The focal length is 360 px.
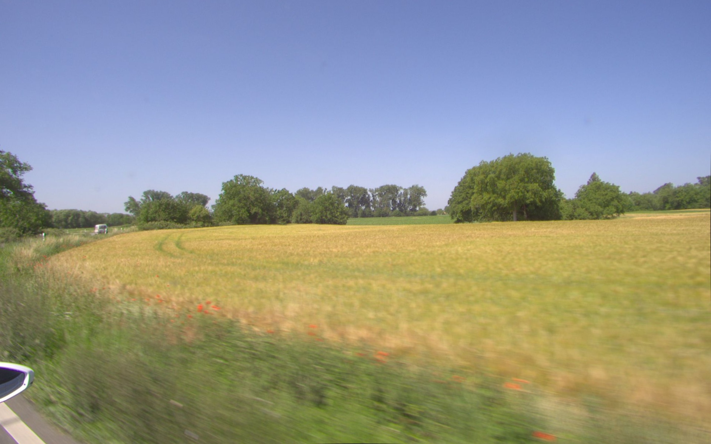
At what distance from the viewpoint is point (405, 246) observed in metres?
23.4

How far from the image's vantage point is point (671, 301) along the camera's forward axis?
711 centimetres

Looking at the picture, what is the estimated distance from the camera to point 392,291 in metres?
9.19

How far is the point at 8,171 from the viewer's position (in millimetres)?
37848

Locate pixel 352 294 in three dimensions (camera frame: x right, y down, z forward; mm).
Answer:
(-87, 1514, 8745)

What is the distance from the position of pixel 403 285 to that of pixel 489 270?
4338mm

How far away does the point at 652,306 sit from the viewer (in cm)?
692

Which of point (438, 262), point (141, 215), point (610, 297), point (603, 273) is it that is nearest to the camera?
point (610, 297)

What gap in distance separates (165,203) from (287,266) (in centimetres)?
7345

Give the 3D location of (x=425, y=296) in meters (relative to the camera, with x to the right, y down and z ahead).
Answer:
(1.61, 1.51, 8.48)

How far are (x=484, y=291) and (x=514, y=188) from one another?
74.9 meters

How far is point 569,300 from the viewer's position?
8.07 meters

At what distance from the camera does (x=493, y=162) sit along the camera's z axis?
79.2 metres

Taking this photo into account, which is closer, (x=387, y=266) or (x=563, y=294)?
(x=563, y=294)

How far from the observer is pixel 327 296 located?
901cm

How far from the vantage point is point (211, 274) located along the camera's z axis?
13337mm

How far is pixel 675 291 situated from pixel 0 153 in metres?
57.1

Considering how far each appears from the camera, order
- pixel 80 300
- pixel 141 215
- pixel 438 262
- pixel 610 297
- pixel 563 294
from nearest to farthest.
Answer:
pixel 80 300 → pixel 610 297 → pixel 563 294 → pixel 438 262 → pixel 141 215

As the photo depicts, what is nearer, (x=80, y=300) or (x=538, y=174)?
(x=80, y=300)

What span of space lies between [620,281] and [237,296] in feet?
32.7

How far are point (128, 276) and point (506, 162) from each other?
79.2 metres

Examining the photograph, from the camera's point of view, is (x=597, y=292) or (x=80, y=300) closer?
(x=80, y=300)

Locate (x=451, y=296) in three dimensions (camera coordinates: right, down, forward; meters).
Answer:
(2.18, 1.51, 8.34)
